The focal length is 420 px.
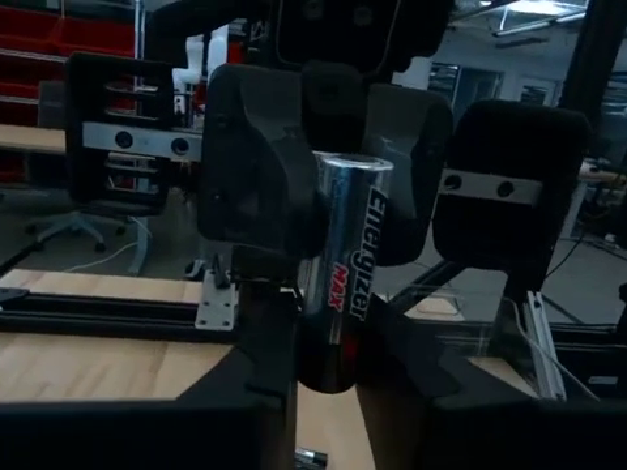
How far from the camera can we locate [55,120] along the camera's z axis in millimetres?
2762

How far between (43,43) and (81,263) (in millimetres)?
1630

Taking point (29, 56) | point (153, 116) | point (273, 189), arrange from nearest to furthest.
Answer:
point (273, 189)
point (153, 116)
point (29, 56)

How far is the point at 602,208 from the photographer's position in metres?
4.527

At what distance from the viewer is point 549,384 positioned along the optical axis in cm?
55.5

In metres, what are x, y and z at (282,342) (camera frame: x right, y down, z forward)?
(-0.006, 0.019, 0.074)

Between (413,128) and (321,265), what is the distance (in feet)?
0.245

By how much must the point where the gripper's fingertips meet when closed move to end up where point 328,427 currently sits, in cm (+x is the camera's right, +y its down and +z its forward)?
(1.3, 18.3, 33.5)

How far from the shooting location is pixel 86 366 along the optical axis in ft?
1.542

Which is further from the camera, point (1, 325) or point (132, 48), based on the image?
point (132, 48)

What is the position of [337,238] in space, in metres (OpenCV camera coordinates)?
(0.005, 0.001, 0.083)

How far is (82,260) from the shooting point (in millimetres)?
2566

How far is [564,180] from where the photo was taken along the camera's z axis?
162mm

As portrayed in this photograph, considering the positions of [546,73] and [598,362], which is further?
[546,73]

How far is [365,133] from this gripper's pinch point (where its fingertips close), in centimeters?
6.1

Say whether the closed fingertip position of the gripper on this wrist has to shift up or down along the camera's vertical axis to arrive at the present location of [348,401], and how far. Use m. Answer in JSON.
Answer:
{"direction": "down", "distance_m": 0.172}

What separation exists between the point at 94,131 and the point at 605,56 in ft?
1.899

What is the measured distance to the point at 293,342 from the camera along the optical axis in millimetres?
76

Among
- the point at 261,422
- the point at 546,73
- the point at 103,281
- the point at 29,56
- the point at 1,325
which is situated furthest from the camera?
the point at 546,73

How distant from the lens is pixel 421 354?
0.072 metres

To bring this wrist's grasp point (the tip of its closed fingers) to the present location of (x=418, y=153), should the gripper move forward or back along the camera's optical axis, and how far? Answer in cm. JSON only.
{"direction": "forward", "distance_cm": 3.1}

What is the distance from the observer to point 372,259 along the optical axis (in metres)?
0.085

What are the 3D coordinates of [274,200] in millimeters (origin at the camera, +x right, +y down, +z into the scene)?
(-9, -8, 102)

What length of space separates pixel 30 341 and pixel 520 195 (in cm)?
55.8

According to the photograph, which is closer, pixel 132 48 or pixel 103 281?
pixel 103 281

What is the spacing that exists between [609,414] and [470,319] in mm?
657
